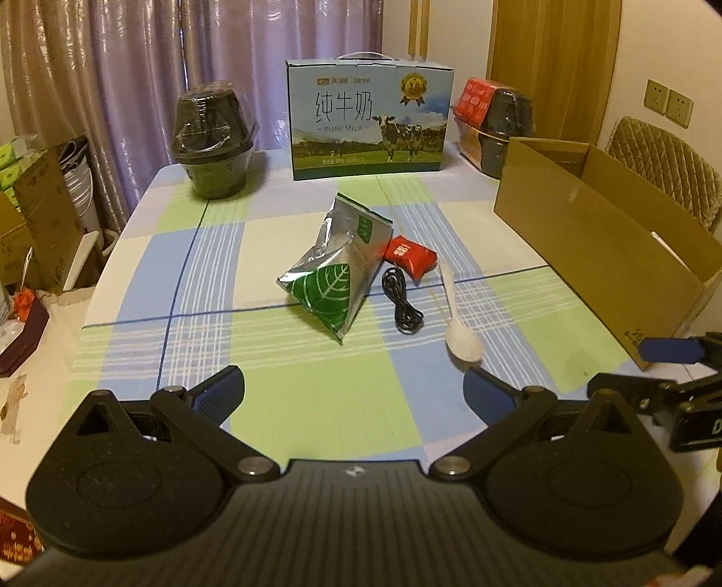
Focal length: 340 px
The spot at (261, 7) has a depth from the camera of 966 mm.
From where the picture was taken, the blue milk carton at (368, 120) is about 504 mm away.
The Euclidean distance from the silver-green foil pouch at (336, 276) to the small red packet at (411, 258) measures 98 mm.
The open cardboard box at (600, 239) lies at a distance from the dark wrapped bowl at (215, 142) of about 520 mm.
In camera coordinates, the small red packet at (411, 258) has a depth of 376 mm.
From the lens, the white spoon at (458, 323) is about 324 mm away.
